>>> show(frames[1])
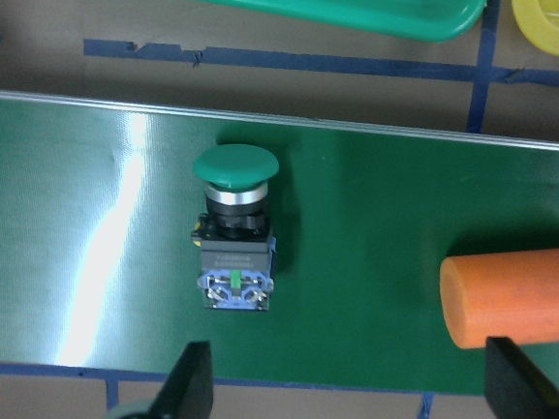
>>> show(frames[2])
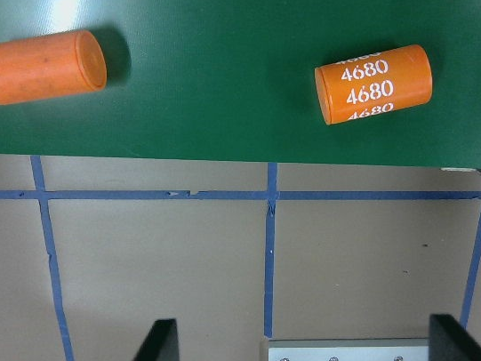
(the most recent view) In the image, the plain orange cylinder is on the left.
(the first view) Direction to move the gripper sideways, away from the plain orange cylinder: left.
